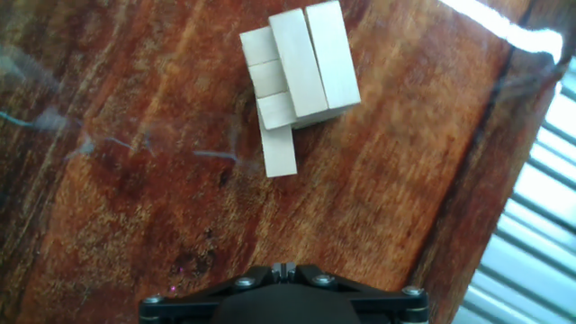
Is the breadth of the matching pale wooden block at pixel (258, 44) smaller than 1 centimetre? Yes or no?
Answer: No
